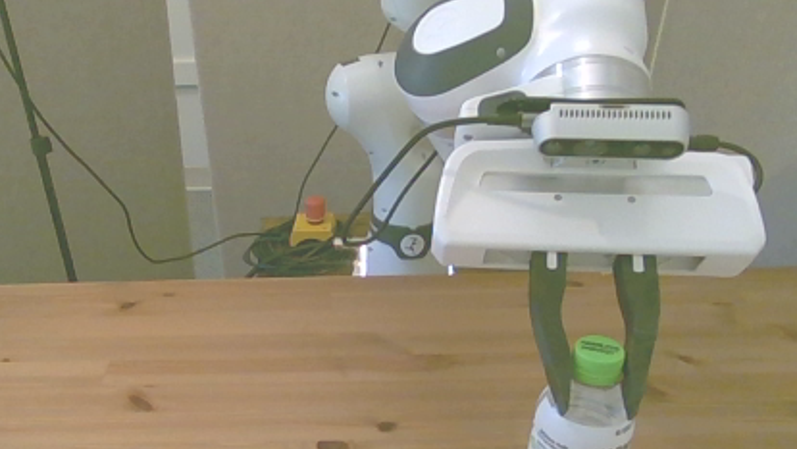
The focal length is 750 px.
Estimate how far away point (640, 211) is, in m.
0.46
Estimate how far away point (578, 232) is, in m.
0.46
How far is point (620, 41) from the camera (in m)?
0.49
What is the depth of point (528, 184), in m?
0.48
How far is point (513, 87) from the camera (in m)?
0.53
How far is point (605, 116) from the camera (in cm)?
46.0
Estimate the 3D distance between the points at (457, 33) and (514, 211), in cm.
14.2
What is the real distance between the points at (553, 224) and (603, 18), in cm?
14.5
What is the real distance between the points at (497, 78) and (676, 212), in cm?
15.2
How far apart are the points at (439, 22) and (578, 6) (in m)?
0.09
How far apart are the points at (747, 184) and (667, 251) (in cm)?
6.8
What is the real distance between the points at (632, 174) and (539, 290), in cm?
9.8
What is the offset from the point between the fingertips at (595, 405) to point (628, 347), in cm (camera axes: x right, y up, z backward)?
1.9, 3.4, 0.1
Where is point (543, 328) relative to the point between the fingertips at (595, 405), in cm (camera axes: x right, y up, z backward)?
-2.7, 4.5, -1.0
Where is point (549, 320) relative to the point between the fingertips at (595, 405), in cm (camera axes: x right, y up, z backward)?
-2.3, 5.0, -1.1
